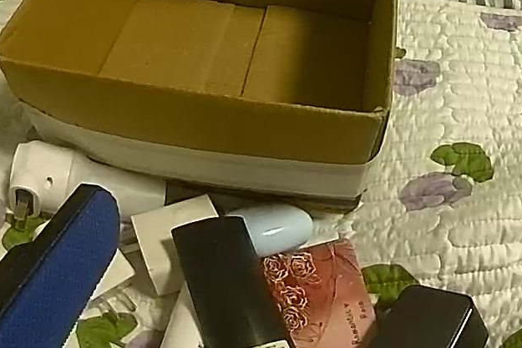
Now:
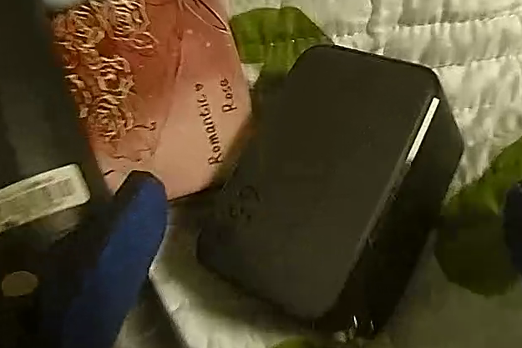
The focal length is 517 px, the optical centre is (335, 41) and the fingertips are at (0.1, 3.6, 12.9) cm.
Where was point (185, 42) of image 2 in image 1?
[338, 281]
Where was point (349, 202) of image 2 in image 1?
out of view
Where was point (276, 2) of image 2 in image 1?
[387, 261]
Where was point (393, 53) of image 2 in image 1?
[451, 289]
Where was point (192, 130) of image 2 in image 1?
[343, 327]
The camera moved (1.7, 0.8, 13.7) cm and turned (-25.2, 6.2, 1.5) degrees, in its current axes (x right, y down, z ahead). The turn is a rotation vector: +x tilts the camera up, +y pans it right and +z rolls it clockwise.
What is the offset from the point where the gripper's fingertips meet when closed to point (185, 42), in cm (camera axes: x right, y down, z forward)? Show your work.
Match in image 1: (338, 281)
Lens distortion: large, but it has little effect on this depth
With the camera's turn undone = (338, 281) rotated by (25.2, -6.2, -1.5) degrees = (286, 39)
Shift in x = 286 - 185 = 101 px
Pixels from centre = 286 - 335 = -49 px
Depth = (focal length · move right - pixels from centre · move ahead) / shift = (517 · 1.7 - (-49) · 13.7) / 101 = (878.9 - (-671.3)) / 101 = 1550.2 / 101 = 15.3 cm
Right of the camera ≈ -4.6 cm
Down from the camera ≈ 0.0 cm
From the fingertips = (right, down, depth) - fingertips = (-4.6, 0.0, 15.3) - (0.1, 3.6, 12.9) = (-4.7, -3.6, 2.4) cm
Between the fingers? no
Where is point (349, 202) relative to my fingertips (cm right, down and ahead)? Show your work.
Match in image 1: out of view, so can't triangulate
Depth by eye ≈ 10.7 cm
Right of the camera ≈ 0.3 cm
Down from the camera ≈ 3.5 cm
From the fingertips = (right, down, depth) - fingertips = (0.3, 3.5, 10.7) - (0.1, 3.6, 12.9) = (0.2, -0.1, -2.2) cm
Between the fingers? yes
